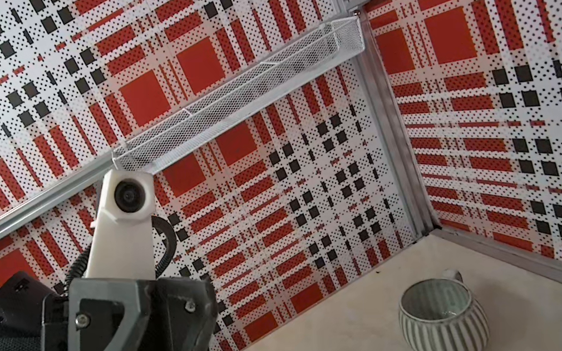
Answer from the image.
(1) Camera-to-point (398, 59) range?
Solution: 75.0 cm
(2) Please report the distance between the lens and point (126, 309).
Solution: 16.1 cm
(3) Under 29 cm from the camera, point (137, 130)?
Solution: no
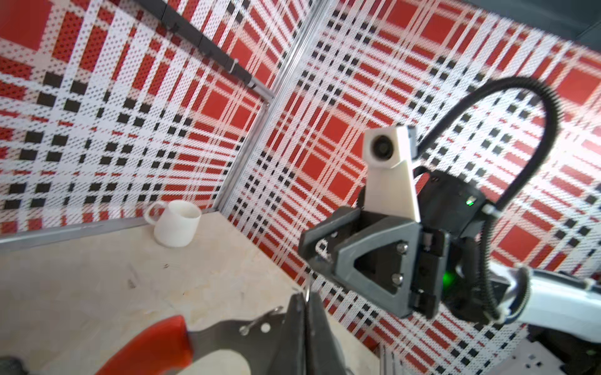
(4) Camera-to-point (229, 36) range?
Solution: 52.1 cm
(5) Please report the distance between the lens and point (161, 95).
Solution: 47.8 cm
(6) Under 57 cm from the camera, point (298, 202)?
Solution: no
